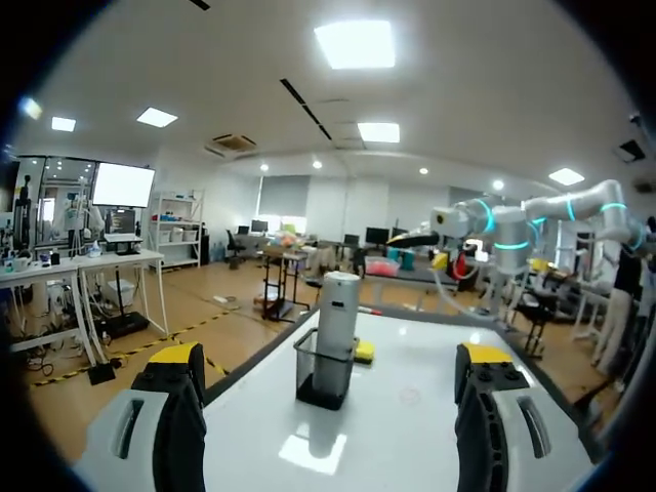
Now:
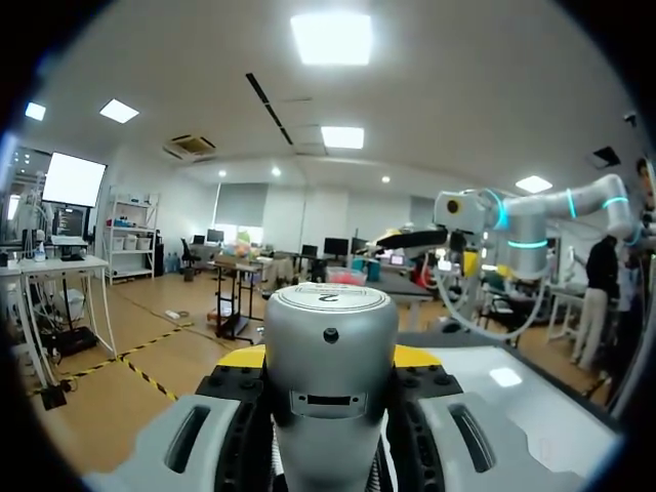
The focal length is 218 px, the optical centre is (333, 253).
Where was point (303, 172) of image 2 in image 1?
[344, 165]
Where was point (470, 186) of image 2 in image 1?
[506, 177]
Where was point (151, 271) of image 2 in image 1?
[197, 260]
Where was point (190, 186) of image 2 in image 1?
[233, 180]
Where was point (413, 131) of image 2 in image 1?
[445, 125]
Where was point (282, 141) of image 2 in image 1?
[321, 137]
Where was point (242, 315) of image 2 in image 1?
[286, 299]
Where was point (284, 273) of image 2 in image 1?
[327, 261]
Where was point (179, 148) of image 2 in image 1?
[221, 146]
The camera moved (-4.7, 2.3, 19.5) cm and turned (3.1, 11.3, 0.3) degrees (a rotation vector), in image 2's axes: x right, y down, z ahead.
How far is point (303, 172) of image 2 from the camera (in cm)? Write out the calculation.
Match in image 1: (344, 165)
Lens distortion: small
Without the rotation = (344, 165) rotated by (-3.1, -11.3, -0.3) degrees = (301, 178)
Disparity in y = 178 - 172 = 6 px, too small to triangulate
Depth by eye ≈ 434.7 cm
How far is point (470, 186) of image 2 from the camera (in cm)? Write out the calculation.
Match in image 1: (506, 177)
Lens distortion: too large to triangulate
Depth by eye ≈ 378.6 cm
